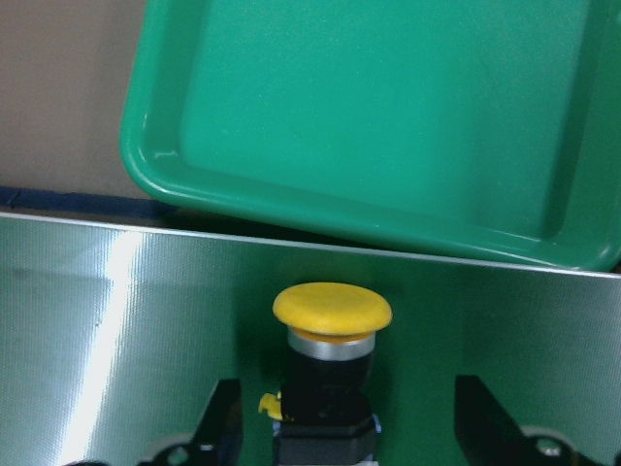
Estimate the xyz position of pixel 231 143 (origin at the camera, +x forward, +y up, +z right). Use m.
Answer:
(0.230, 0.046, -0.041)

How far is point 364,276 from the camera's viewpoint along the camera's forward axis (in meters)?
0.170

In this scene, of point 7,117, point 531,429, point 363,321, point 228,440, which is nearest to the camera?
point 228,440

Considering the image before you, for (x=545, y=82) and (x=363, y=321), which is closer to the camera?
(x=363, y=321)

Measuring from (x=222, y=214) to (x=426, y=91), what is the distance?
0.406ft

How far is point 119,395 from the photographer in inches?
6.45

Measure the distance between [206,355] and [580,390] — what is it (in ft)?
0.476

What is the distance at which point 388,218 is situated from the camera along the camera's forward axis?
22.4 cm

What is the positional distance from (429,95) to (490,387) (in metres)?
0.146

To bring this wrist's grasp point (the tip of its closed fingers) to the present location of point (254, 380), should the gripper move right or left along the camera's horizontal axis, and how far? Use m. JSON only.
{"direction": "left", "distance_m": 0.033}

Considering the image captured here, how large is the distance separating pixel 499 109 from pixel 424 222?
0.243 ft

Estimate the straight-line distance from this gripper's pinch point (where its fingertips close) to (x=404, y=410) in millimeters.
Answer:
27

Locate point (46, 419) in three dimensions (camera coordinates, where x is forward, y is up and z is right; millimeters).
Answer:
(162, -67, -96)

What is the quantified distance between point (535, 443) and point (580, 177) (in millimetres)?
179

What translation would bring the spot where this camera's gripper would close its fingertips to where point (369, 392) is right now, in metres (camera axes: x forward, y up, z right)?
(0.011, -0.003, 0.010)

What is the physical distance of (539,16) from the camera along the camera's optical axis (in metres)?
0.240

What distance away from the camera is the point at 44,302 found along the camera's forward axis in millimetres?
161

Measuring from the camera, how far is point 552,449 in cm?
10.3

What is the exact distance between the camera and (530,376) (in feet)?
0.572

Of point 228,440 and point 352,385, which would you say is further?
point 352,385

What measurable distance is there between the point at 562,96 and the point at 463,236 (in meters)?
0.095

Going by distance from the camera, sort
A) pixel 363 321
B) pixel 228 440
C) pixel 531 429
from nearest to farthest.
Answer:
pixel 228 440 < pixel 363 321 < pixel 531 429

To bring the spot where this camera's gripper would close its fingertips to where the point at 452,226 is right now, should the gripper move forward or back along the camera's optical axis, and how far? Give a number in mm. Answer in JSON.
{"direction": "forward", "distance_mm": 74}

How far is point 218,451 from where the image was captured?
4.52 inches

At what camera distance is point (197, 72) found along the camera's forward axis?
228 mm

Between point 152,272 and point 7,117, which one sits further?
point 7,117

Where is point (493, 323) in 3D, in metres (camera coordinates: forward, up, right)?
(0.173, -0.035, 0.069)
